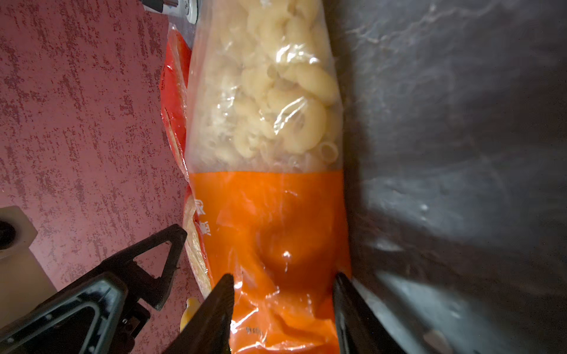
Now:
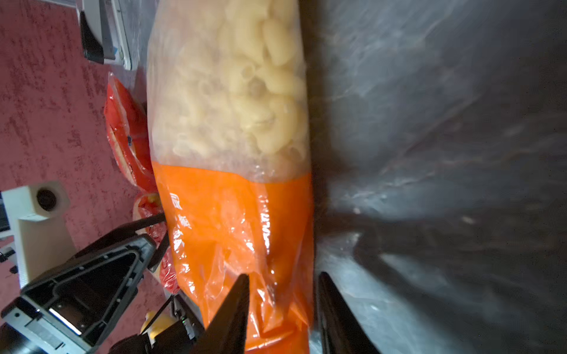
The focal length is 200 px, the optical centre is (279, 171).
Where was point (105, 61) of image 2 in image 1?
[164, 9]
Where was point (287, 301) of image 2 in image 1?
moved
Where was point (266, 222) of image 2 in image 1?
moved
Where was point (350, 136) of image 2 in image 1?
moved
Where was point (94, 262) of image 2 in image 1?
moved
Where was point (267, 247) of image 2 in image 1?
moved
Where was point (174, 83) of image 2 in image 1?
moved
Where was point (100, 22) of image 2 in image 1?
out of view
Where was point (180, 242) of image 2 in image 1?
moved
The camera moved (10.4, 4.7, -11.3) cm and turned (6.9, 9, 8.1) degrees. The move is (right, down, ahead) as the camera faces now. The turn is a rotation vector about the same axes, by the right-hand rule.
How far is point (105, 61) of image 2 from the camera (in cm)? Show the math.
Match in image 1: (164, 9)
Lens distortion: small, but non-square pixels can throw off triangulation
Depth ≈ 34.4 cm
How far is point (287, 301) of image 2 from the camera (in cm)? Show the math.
Match in image 1: it moved, so can't triangulate
Depth ≈ 9.2 cm
